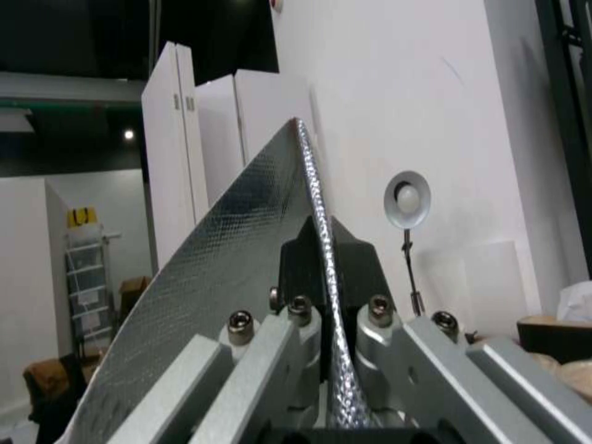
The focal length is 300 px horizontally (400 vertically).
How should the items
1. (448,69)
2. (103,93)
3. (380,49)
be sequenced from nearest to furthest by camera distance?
(448,69) → (380,49) → (103,93)

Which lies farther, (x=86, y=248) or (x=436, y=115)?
(x=86, y=248)

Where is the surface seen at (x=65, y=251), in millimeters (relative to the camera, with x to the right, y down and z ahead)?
(-2793, 249, 3577)

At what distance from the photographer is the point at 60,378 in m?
2.200

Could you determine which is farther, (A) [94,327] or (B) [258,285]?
(A) [94,327]

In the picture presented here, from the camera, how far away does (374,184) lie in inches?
50.96

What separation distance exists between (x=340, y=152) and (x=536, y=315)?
0.926m

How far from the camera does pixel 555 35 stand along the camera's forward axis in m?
0.798

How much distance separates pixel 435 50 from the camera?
99.4 centimetres

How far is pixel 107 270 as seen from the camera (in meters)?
3.967

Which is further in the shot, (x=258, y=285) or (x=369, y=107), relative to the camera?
(x=369, y=107)

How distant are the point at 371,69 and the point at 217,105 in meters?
0.723

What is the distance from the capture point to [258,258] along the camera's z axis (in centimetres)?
18.0

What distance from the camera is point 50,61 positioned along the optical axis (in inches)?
153.30

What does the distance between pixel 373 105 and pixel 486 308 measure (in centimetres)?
72.1

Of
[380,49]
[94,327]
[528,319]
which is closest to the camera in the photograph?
[528,319]

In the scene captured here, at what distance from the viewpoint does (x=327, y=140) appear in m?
1.569

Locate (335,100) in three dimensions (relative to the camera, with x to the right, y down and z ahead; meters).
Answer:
(0.190, -0.459, 1.489)

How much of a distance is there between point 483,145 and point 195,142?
3.296 feet

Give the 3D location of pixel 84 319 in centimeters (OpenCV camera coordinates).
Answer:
(-257.9, 86.7, 360.2)

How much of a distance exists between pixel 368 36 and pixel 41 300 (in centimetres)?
356.5

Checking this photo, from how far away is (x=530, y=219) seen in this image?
31.91 inches

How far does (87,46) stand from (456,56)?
4.572 metres
